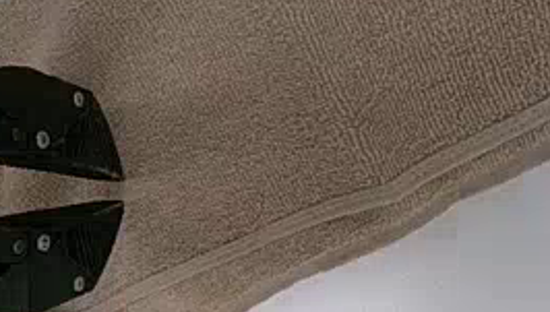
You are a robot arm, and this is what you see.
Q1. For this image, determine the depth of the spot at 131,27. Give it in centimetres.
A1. 20.4 centimetres, roughly.

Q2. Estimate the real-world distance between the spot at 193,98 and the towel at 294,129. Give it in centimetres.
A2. About 4.8 centimetres apart.

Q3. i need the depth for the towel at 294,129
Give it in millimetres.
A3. I'd say 193 millimetres.

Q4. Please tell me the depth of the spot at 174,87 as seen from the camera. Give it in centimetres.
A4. Around 20.4 centimetres.

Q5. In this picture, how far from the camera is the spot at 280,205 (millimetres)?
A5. Approximately 188 millimetres.

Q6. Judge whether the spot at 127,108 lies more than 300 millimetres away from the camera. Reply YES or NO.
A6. NO.

